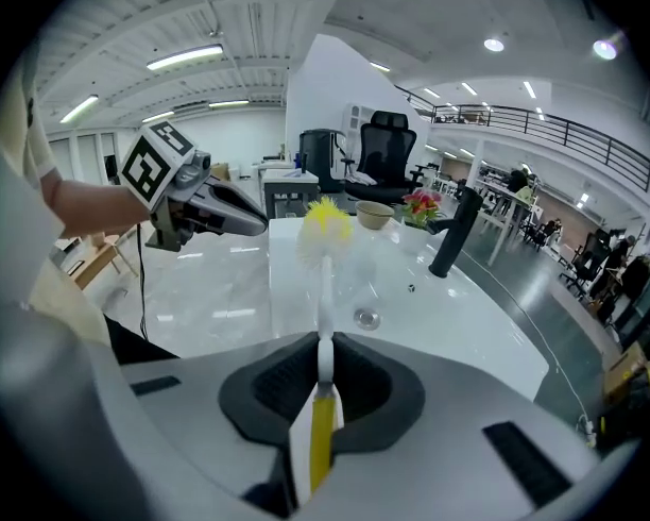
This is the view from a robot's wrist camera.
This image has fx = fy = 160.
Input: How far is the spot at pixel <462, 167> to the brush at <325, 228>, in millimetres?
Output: 6392 millimetres
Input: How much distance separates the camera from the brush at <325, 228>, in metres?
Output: 0.156 metres
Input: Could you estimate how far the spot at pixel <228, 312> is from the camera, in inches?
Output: 41.9 inches
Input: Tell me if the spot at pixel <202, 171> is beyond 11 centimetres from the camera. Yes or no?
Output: yes
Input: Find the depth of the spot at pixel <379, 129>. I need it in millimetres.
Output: 1211 millimetres
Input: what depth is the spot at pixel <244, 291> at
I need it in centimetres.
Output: 122.9 centimetres
